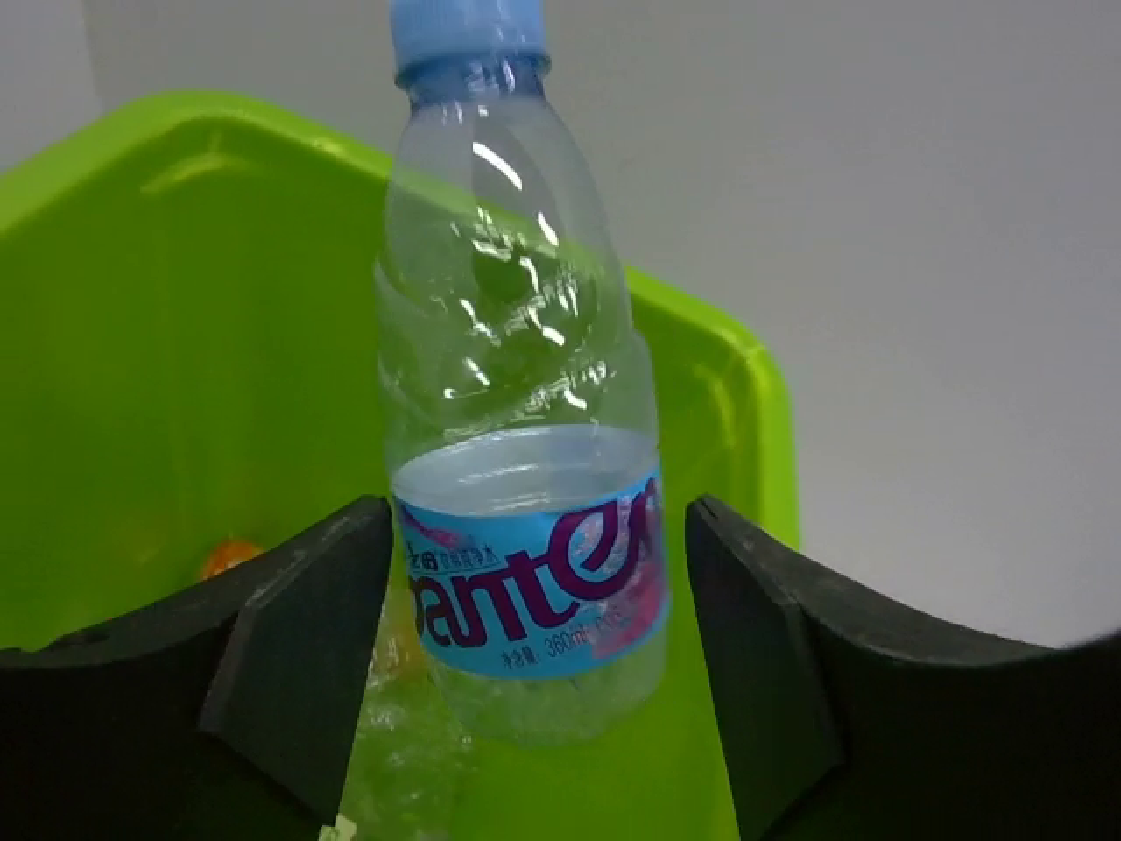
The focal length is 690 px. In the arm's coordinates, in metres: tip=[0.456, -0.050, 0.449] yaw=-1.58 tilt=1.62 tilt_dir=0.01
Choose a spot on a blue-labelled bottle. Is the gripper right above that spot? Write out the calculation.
Blue-labelled bottle: pixel (515, 372)
Where the gripper would land: (538, 505)
Error right in the image ≈ -0.014 m
Error up in the image ≈ 0.013 m
Image right, in the arm's axes = (cos(yaw), sin(yaw)) = (cos(-1.58), sin(-1.58)) = (-0.009, -1.000)
Image up, in the arm's axes = (-sin(yaw), cos(yaw)) = (1.000, -0.009)
Move = error right * image right + error up * image up = -0.014 * (-0.009, -1.000) + 0.013 * (1.000, -0.009) = (0.013, 0.014) m
New position = tip + move = (0.456, -0.050) + (0.013, 0.014) = (0.469, -0.036) m
Length of the move = sqrt(0.013^2 + 0.014^2) = 0.019 m
Lined up (within 0.02 m)? 0.019 < 0.02, so yes
